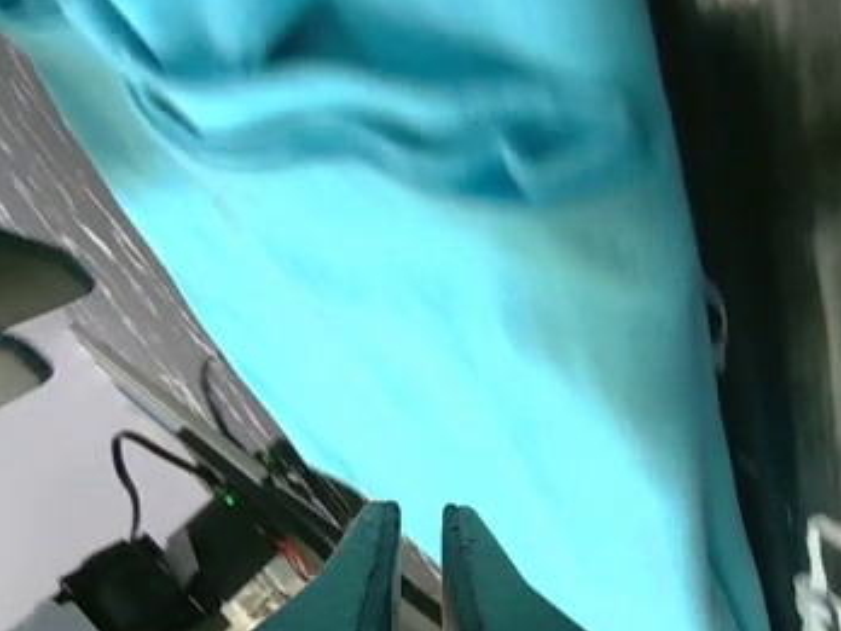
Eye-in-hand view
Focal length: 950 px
my fingertips and the turquoise cloth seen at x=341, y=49: how far apart?
3 inches.
